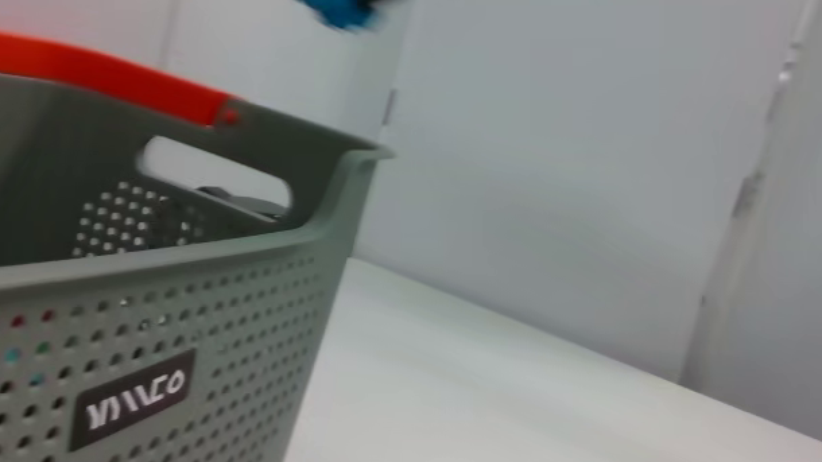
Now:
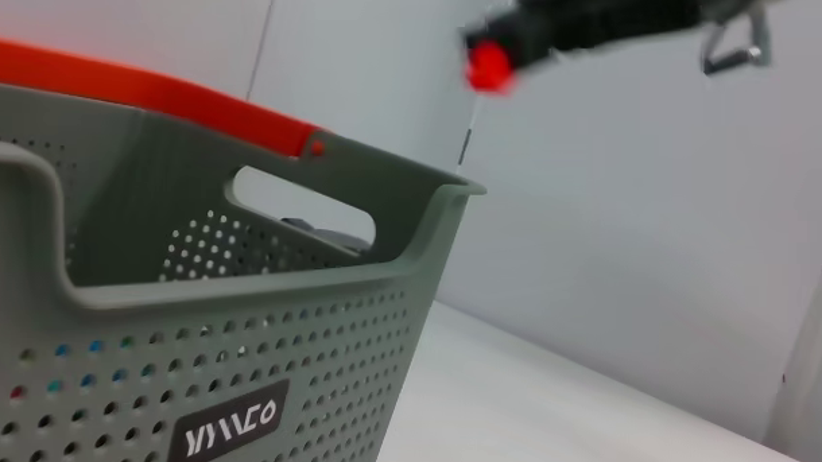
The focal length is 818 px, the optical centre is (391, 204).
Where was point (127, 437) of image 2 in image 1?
[25, 414]
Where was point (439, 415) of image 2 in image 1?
[366, 374]
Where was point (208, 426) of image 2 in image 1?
[111, 399]
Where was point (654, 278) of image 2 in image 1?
[573, 231]
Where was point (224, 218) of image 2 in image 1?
[137, 190]
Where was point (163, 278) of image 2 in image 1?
[78, 251]
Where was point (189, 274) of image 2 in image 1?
[104, 246]
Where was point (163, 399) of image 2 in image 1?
[62, 375]
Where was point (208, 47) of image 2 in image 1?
[114, 14]
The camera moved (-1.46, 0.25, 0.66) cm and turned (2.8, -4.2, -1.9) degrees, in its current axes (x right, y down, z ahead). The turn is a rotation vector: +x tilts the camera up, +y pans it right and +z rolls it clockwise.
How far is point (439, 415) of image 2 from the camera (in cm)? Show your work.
Same point in image 1: (366, 374)
Lens distortion: small
With the camera's turn undone = (366, 374) rotated by (-2.8, 4.2, 1.9) degrees = (420, 416)
Parallax in x = 420 − 439 = -19 px
Pixels from centre = 420 − 391 = 29 px
Depth = (focal length × move right − pixels from centre × move ahead) ÷ parallax = (818 × (-1.46) − 29 × 0.66) ÷ (-19) = (-1194.28 − 19.14) ÷ (-19) = -1213.42 ÷ (-19) = 63.9 cm
